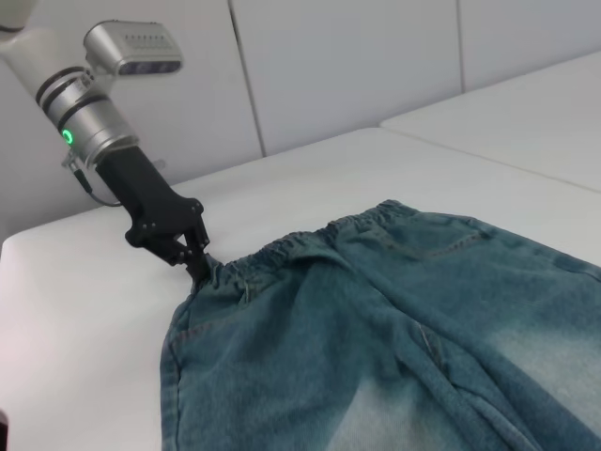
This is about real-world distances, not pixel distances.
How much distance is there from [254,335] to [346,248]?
0.442 ft

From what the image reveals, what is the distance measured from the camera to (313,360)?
0.401m

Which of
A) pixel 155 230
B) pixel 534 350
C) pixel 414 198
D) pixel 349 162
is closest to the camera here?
pixel 534 350

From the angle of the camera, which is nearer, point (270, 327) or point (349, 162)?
point (270, 327)

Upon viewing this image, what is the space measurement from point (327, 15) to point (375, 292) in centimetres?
54.5

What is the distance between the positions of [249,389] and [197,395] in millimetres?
37

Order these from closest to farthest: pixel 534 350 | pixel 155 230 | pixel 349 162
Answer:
pixel 534 350 < pixel 155 230 < pixel 349 162

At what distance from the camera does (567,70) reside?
1013 millimetres

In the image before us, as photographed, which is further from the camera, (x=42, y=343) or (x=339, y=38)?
(x=339, y=38)

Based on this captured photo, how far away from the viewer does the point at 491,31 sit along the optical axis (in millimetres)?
962

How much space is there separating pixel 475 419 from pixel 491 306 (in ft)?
0.398

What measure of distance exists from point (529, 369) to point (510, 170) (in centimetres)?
35.3

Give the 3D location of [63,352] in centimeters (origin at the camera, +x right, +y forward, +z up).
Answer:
(-20.5, 48.4, -10.6)

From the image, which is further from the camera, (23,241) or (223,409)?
(23,241)

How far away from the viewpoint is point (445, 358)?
1.166 feet

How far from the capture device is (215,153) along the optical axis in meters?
0.872

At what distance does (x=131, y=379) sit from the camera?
431mm

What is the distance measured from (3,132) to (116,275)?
1.041 feet

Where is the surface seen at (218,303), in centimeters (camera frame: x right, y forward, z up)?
(-7.8, 50.2, -6.7)

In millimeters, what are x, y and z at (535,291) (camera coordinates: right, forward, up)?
(169, 423, -48)

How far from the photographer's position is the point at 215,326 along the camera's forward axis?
466 mm

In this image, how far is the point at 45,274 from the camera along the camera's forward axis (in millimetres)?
645

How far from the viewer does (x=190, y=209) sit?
526 millimetres
